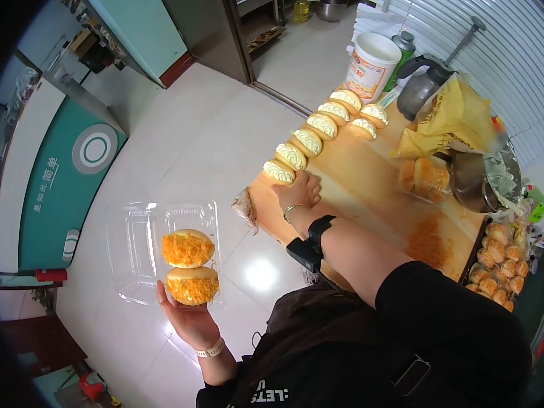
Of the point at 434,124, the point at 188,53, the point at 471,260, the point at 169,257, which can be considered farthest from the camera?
the point at 188,53

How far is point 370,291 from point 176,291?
297 millimetres

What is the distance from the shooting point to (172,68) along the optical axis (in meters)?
1.502

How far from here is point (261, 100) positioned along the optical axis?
141.6 centimetres

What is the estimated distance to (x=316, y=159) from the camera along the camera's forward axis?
56.6 cm

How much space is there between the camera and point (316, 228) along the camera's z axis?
0.362 metres

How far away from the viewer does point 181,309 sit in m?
0.303

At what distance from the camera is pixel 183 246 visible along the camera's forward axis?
303 millimetres

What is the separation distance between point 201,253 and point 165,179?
1.244 meters

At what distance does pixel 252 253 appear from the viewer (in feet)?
4.241

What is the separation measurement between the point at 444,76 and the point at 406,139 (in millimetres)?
230

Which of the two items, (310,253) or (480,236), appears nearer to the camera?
(310,253)

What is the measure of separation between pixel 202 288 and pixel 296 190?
303 mm

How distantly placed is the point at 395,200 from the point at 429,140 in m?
0.203

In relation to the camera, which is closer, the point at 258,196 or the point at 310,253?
the point at 310,253

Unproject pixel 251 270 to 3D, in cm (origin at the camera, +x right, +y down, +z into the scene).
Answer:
(-13.5, 41.6, 127.3)

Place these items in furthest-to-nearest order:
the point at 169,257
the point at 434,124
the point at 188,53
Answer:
the point at 188,53 > the point at 434,124 > the point at 169,257

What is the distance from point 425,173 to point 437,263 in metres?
0.281

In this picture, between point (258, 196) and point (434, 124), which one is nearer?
point (434, 124)

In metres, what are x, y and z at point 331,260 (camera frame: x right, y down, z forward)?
(0.098, 0.094, 0.329)

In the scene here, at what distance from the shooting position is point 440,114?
12.61 inches

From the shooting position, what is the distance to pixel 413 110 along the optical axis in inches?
19.22

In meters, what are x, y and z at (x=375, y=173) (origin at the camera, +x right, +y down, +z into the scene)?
(0.298, -0.087, 0.548)
